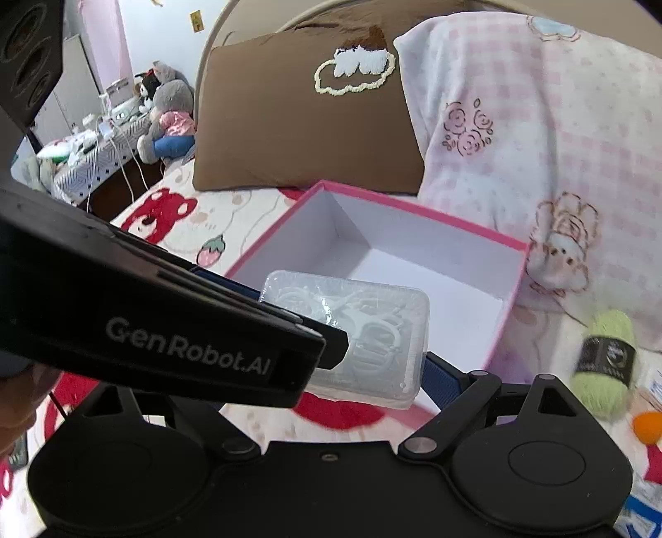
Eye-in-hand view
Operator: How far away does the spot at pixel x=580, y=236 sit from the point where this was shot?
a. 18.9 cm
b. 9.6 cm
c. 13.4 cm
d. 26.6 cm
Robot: d
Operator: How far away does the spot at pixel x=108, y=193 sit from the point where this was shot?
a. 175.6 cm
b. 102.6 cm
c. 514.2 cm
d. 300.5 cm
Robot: b
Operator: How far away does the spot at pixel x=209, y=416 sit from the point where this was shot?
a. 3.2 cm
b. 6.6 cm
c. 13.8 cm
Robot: b
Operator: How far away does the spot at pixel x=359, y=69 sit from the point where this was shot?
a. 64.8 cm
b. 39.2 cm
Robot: b
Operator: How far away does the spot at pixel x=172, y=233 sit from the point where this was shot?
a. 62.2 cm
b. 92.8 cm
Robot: a
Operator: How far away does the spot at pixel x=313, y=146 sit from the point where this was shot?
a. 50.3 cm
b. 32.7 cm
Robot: a
